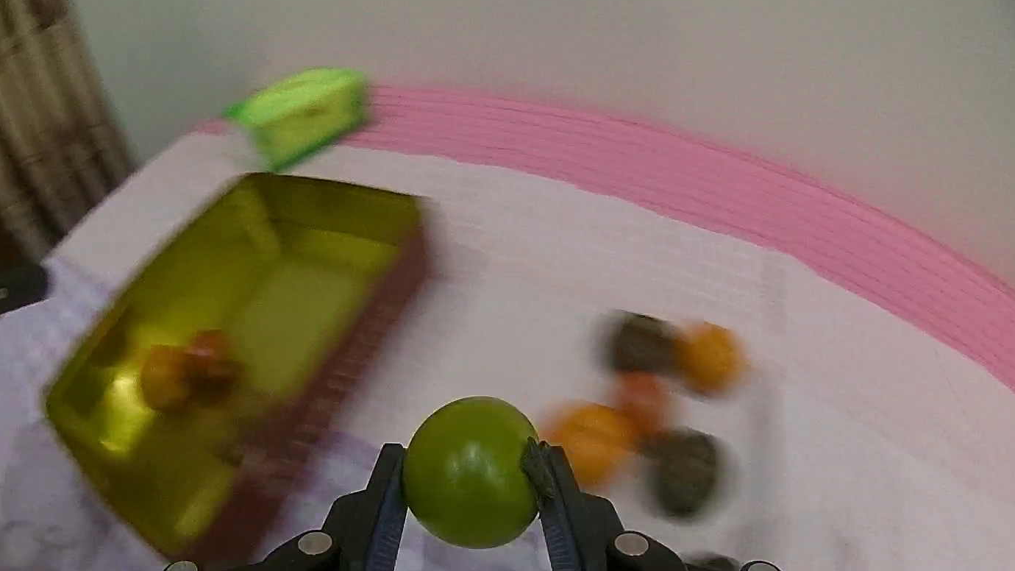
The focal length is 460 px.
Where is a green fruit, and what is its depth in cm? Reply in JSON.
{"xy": [466, 487], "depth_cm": 9.4}
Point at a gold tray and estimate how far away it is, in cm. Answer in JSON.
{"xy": [282, 265], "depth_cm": 30.1}
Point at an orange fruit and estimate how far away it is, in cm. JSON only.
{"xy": [711, 357], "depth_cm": 20.0}
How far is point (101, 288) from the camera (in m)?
0.313
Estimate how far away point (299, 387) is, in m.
0.185
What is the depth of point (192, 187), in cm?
40.4
